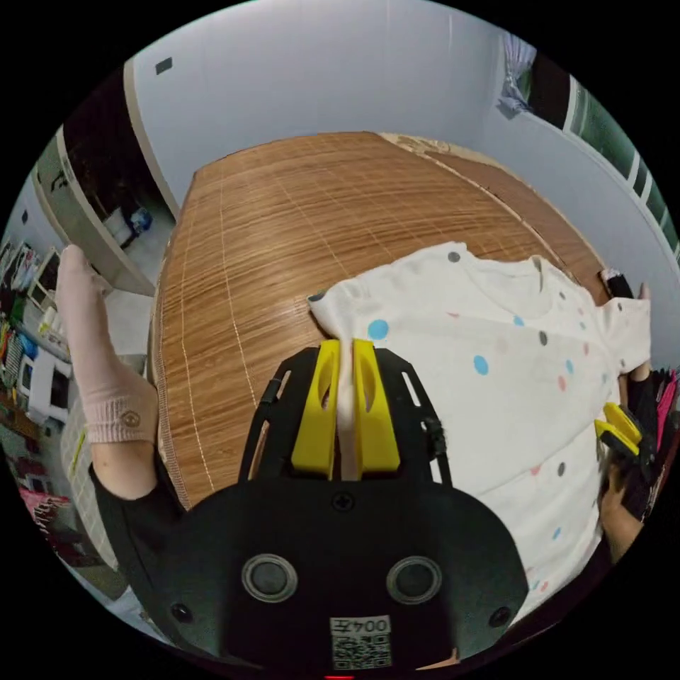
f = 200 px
At what distance from the camera does pixel [193, 239] appear (millimetres)? Leave out the unit.
Answer:
325
From where this photo was taken, how far away is pixel [254, 193] (millimetres)? Leave out the unit.
Answer:
404
whats closer to the camera pixel [430, 388] or pixel [337, 209]
Answer:
pixel [430, 388]
In three-dimensional space, how far apart are pixel [278, 229] and pixel [248, 193] (millimetres)? Leave out the unit.
Answer:
252
How far is pixel [248, 193] from where the picture was taken (millimetres)? Leave out the unit.
Answer:
409
Report the depth value at pixel [380, 314]. Report lengths in millimetres. Leave out the unit.
Answer:
227
How far into the scene is pixel [278, 229], counting from the camera (millimetres)? Leave out the unit.
Answer:
325
